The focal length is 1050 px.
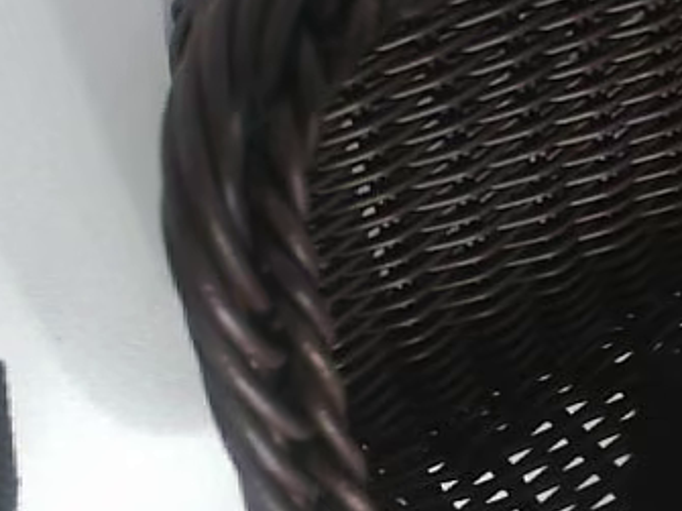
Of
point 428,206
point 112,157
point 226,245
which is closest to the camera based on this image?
point 226,245

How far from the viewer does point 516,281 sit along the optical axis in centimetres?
27.5

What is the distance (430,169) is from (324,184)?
2.8cm

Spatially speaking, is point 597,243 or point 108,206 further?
point 597,243

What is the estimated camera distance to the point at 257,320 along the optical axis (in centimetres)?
12.7

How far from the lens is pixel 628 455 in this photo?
11.25 inches

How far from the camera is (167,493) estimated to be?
0.839 ft

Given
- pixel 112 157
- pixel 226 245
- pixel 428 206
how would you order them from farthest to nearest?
pixel 428 206, pixel 112 157, pixel 226 245

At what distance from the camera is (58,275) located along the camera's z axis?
0.225m

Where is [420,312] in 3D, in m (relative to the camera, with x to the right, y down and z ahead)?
(0.020, 0.014, 0.267)

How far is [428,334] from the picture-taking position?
270 millimetres

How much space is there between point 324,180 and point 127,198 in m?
0.045

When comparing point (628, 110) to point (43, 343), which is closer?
point (43, 343)

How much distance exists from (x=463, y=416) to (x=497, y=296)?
0.036 m

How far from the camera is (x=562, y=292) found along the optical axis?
0.926 feet

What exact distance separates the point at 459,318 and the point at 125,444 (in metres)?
0.089

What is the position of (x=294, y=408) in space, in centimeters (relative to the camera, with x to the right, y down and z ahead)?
(-0.6, 1.9, 13.4)

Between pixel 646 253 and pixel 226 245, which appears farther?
pixel 646 253

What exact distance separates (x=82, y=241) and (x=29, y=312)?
0.061ft

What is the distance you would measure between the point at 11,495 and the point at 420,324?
0.156 m

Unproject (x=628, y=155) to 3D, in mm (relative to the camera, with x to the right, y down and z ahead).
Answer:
(76, -26, 277)

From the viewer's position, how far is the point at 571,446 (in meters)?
0.287

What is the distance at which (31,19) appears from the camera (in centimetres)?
20.6
